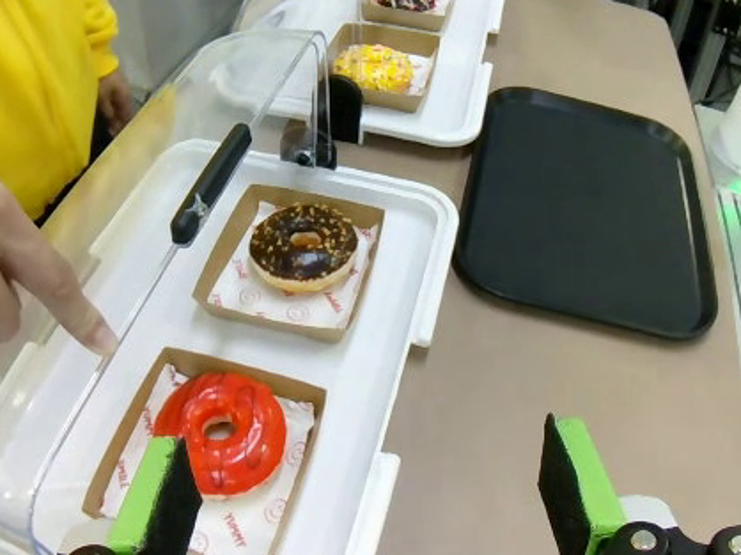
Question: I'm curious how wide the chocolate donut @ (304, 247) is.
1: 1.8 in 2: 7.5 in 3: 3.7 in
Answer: 3

